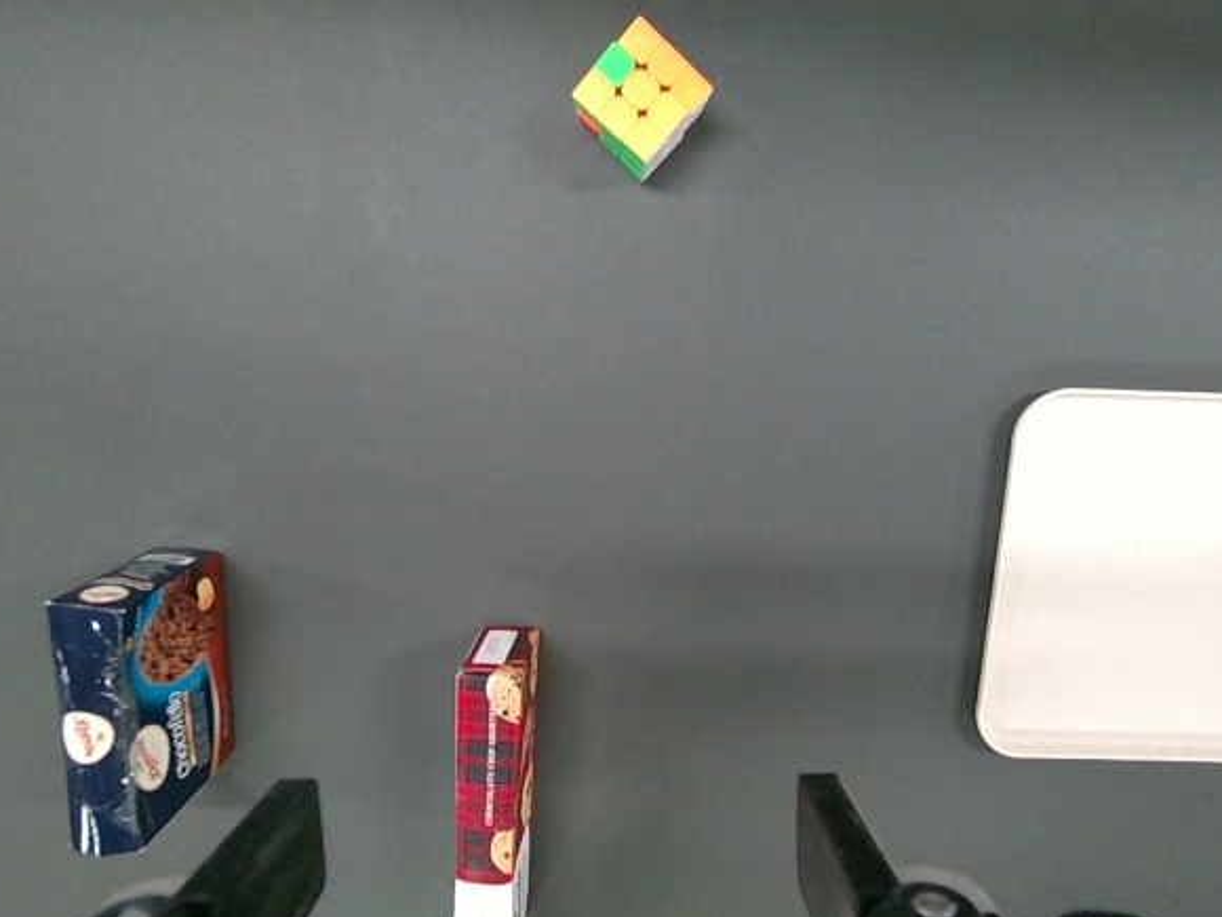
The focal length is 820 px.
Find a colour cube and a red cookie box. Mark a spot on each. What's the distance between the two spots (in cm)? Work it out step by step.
Colour cube: pixel (641, 93), depth ≈ 45.7 cm
Red cookie box: pixel (496, 679), depth ≈ 49.4 cm
Gap in the image plane ≈ 34.7 cm
Depth gap = 49.4 - 45.7 = 3.7 cm
Total distance = sqrt(gap in the image plane^2 + depth gap^2) = sqrt(34.7^2 + 3.7^2) = 34.9 cm
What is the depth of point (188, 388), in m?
0.543
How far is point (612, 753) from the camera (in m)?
0.600
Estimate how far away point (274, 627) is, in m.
0.578
